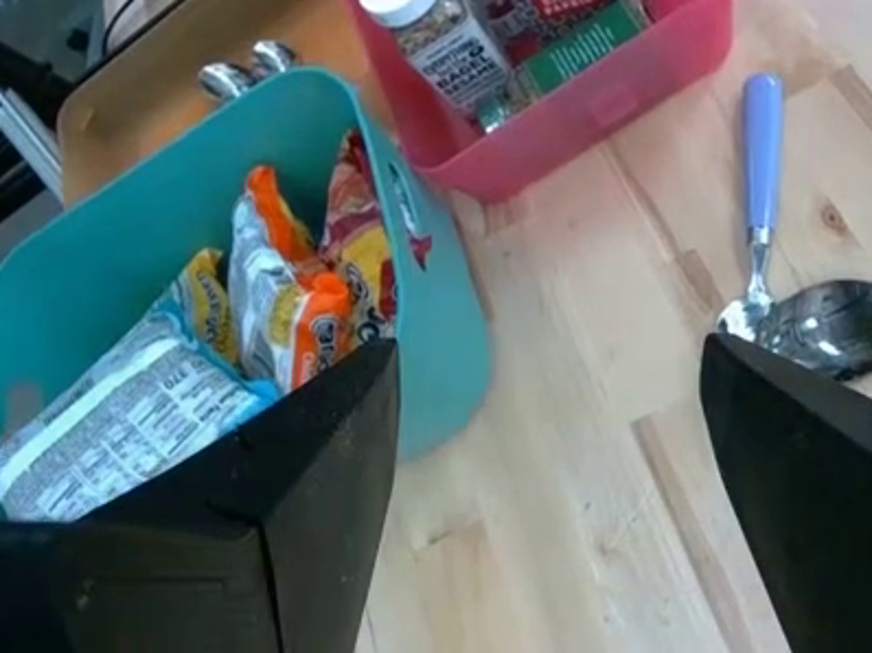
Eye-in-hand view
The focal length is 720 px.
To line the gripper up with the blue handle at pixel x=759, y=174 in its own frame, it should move 12 centimetres right and 3 centimetres down.
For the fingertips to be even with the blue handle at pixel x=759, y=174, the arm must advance 25 centimetres.
